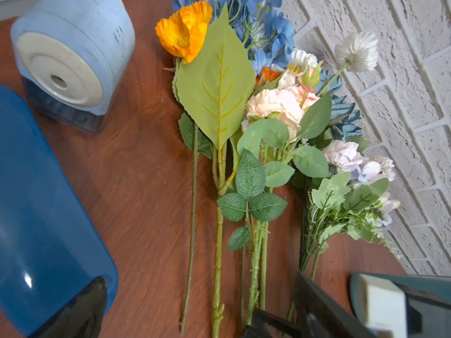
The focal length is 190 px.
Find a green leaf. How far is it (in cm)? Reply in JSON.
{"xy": [268, 206], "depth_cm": 21.7}
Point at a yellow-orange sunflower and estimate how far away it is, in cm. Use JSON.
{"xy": [181, 31], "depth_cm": 18.0}
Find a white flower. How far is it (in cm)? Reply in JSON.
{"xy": [356, 52], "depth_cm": 29.8}
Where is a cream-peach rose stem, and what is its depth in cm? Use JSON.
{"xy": [195, 144], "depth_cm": 21.8}
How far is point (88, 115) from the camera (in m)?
0.149
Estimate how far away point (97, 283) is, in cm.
8.7
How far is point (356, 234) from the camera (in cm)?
31.5
